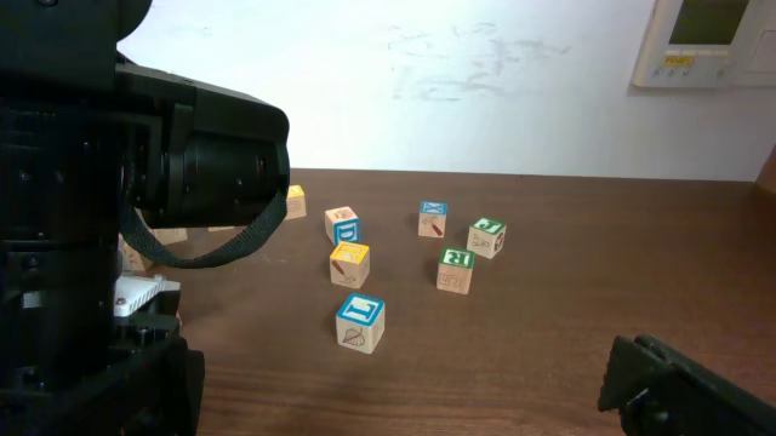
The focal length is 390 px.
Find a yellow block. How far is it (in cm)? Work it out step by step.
Pixel: (352, 252)
Endpoints: (335, 250), (366, 255)
Size in pixels = √((366 − 335)² + (255 − 250)²) = 31 px
Actual size ≈ 3.1 cm
Depth = focal length × actual size / size in pixels = 390 × 3.1 / 31 = 39.0 cm
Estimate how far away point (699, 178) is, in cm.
65.8
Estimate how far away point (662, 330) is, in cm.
34.6
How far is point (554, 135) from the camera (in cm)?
62.3
